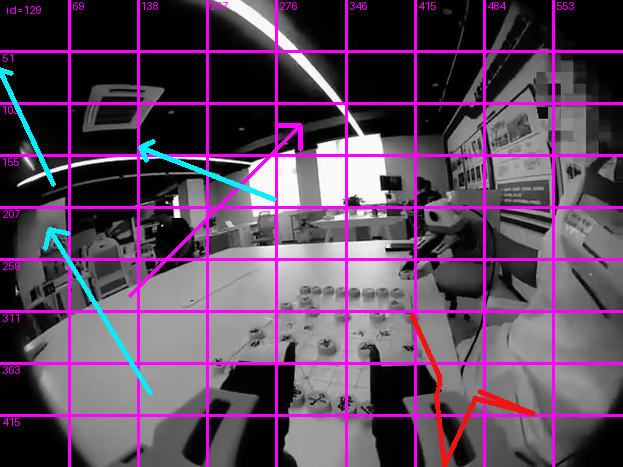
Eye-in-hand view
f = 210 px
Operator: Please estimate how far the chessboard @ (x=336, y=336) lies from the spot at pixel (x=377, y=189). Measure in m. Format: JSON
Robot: {"answer_m": 4.58}
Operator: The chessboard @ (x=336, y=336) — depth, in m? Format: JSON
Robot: {"answer_m": 0.30}
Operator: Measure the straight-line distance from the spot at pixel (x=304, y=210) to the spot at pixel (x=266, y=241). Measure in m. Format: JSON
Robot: {"answer_m": 1.41}
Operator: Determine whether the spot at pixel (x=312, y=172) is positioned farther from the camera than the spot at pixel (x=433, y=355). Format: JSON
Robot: {"answer": true}
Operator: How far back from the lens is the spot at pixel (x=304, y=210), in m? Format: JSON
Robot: {"answer_m": 5.18}
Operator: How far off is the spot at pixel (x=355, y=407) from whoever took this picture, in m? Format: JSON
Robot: {"answer_m": 0.16}
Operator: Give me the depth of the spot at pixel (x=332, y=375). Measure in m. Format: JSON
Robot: {"answer_m": 0.22}
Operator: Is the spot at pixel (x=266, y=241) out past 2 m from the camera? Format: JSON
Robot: {"answer": true}
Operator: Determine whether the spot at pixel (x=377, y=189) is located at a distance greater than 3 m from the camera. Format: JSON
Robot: {"answer": true}
